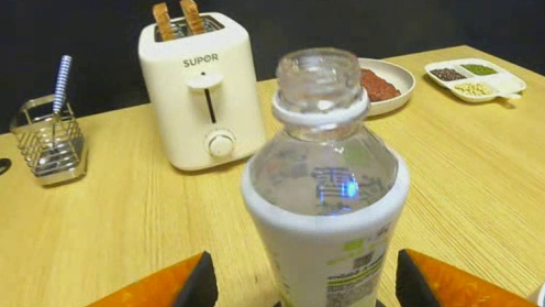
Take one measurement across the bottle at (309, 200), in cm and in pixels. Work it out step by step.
True span: about 5.7 cm
Endpoints: (240, 185), (397, 221)
Span in the image = sqrt((397 - 240)^2 + (221 - 185)^2) = 161 px
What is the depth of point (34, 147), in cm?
36.3
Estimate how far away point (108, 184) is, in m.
0.384
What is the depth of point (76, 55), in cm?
53.4
